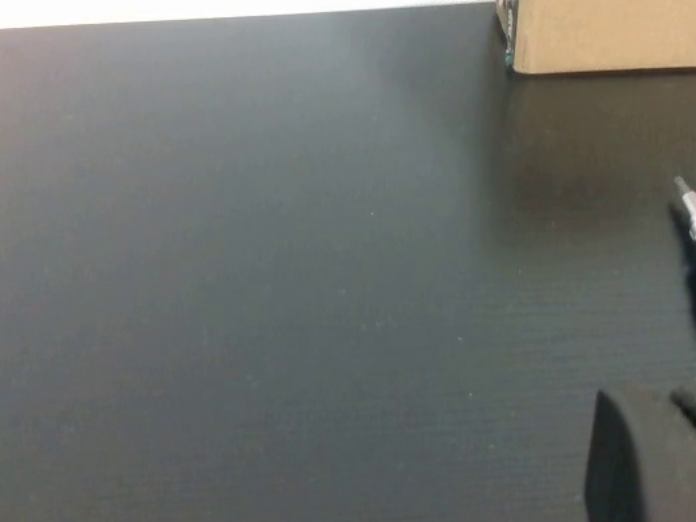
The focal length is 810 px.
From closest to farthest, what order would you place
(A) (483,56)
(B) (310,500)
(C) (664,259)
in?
1. (B) (310,500)
2. (C) (664,259)
3. (A) (483,56)

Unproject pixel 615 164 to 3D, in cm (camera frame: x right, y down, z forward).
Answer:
(13.8, -5.0, 42.0)

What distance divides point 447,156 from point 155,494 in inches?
9.39

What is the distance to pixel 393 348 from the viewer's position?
12.96 inches

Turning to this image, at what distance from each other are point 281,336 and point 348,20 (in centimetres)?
31.2

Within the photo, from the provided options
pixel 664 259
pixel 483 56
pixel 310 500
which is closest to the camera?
pixel 310 500

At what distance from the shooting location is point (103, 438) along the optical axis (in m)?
0.303

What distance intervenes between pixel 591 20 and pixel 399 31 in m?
0.141

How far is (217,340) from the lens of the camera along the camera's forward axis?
13.33 inches

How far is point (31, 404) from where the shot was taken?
1.044 ft

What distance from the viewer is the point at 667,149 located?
16.81 inches

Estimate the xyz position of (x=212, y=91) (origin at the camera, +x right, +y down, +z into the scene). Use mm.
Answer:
(-85, -106, 508)

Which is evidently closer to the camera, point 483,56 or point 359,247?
point 359,247

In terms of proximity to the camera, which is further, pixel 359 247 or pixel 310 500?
pixel 359 247

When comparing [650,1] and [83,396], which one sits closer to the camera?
[83,396]

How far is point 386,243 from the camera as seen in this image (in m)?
0.381

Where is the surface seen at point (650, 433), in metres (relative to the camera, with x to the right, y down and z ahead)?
(0.036, 0.021, 0.097)

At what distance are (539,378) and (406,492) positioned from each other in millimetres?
73

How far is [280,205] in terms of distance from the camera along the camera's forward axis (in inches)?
16.13

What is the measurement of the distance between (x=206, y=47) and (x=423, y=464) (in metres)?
0.368

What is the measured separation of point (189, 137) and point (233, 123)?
2.8 cm

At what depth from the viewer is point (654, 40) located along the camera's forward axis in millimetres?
468

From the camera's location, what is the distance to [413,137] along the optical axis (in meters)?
0.452
